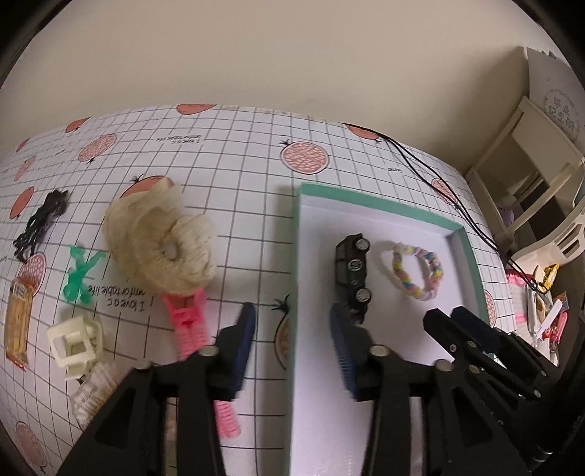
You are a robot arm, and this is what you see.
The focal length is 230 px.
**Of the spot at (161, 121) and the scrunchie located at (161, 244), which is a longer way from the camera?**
The spot at (161, 121)

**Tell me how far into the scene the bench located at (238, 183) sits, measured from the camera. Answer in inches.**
8.8 in

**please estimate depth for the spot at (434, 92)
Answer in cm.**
23.7 cm

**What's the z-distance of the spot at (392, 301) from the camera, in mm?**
191 mm

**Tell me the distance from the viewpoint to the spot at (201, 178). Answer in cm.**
21.8 cm

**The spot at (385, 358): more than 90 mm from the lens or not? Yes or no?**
No

